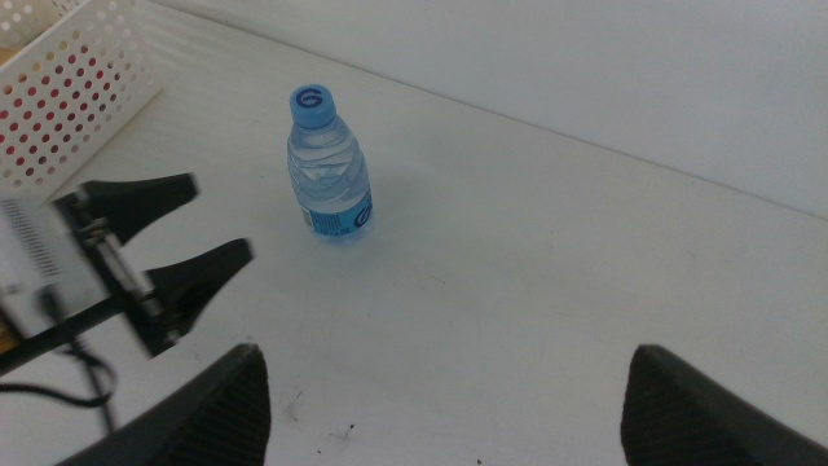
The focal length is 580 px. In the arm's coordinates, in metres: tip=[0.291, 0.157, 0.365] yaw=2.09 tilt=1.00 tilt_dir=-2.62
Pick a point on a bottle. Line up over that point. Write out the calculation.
Bottle: at (329, 165)
Where the gripper would land: below the picture
Offset right in the picture: about -0.074 m
Offset up in the picture: about 0.276 m
Picture right, in the arm's axes = (cos(yaw), sin(yaw)) = (cos(2.09), sin(2.09)) = (-0.496, 0.868)
Picture up, in the arm's axes = (-sin(yaw), cos(yaw)) = (-0.868, -0.496)
Move = offset right * picture right + offset up * picture up = -0.074 * (-0.496, 0.868) + 0.276 * (-0.868, -0.496) = (-0.203, -0.201) m
New position = tip + move = (0.291, 0.157) + (-0.203, -0.201) = (0.088, -0.044) m
Length of the move = sqrt((-0.203)^2 + (-0.201)^2) = 0.286 m
Lined up before the move (within 0.02 m)? 0.286 >= 0.02, so no
